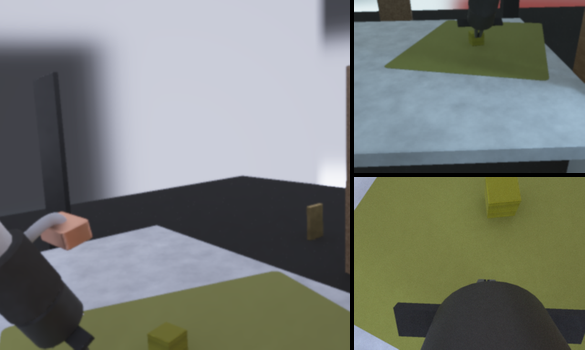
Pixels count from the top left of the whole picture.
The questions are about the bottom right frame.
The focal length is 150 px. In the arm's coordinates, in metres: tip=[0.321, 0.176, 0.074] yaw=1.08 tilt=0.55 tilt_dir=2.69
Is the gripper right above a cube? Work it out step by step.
Cube: at (502, 195)
Going straight down, the gripper lands at: (485, 283)
Offset right in the image ≈ 0.017 m
Offset up in the image ≈ 0.103 m
Image right, in the arm's axes = (cos(yaw), sin(yaw)) = (cos(1.08), sin(1.08)) = (0.471, 0.882)
Image up, in the arm's axes = (-sin(yaw), cos(yaw)) = (-0.882, 0.471)
Move = offset right × image right + offset up × image up = 0.017 × (0.471, 0.882) + 0.103 × (-0.882, 0.471) = (-0.083, 0.064) m
New position = tip + move = (0.321, 0.176) + (-0.083, 0.064) = (0.238, 0.240) m
Length of the move = √((-0.083)² + 0.064²) = 0.105 m
Lined up (within 0.02 m)? 0.105 ≥ 0.02, so no
